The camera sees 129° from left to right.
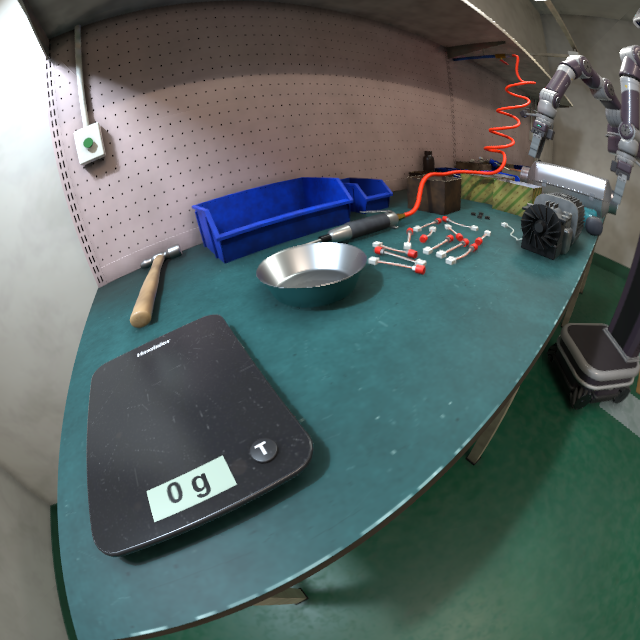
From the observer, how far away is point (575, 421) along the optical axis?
879 millimetres

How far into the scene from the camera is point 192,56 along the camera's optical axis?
40.1 centimetres

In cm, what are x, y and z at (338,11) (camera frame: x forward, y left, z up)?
(48.3, -5.5, 91.6)

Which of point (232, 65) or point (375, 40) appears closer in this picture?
point (232, 65)

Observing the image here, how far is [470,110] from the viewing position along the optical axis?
942 mm

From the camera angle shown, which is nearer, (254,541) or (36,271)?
(254,541)

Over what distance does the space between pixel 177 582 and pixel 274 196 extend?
0.73 metres

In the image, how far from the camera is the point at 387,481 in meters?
0.15

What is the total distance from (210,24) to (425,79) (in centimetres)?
78.6

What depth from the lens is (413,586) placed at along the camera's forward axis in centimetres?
56.5

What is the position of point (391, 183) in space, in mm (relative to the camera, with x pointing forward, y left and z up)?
(884, -247, 471)

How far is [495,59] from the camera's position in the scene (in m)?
0.72

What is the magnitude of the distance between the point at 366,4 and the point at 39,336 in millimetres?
1305

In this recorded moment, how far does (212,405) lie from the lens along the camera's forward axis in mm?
196

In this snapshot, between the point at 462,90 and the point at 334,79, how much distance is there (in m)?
0.73

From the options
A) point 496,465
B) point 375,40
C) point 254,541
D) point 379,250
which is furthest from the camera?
point 496,465

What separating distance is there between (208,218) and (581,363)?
146.4 centimetres

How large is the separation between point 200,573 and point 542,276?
0.50 meters

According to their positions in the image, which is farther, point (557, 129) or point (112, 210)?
point (557, 129)

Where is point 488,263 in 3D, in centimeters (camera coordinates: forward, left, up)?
(37.4, -25.5, 8.6)

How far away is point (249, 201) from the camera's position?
0.63m

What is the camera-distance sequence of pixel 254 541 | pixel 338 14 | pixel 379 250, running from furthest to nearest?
pixel 338 14
pixel 379 250
pixel 254 541

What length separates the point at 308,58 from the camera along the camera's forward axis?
538 millimetres
